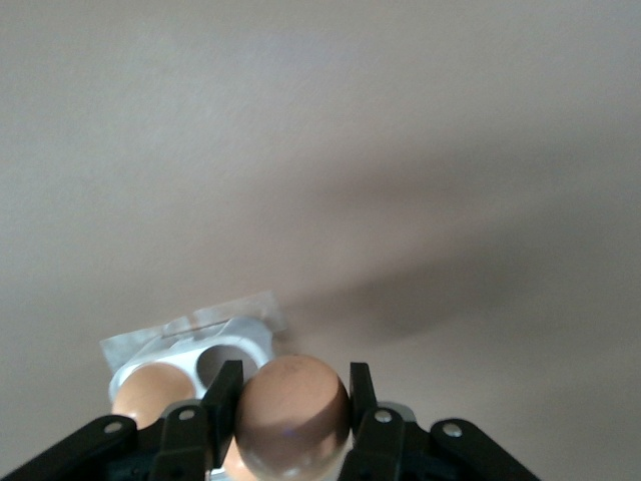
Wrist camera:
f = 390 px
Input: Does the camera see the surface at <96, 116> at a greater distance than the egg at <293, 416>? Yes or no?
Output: yes
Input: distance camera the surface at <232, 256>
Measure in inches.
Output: Roughly 10.0in.
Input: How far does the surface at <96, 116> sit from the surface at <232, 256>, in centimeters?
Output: My estimate is 11.9cm.
